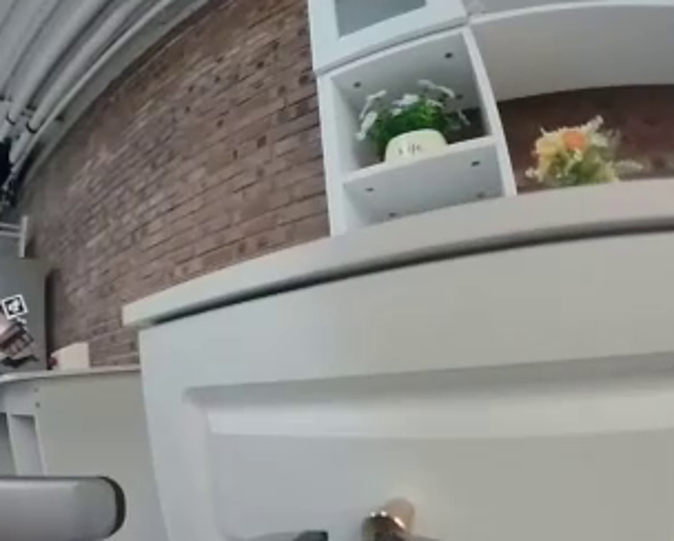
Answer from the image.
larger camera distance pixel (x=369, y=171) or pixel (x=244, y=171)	Pixel (x=244, y=171).
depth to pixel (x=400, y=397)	0.134 meters.
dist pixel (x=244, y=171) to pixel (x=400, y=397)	1.132 meters.
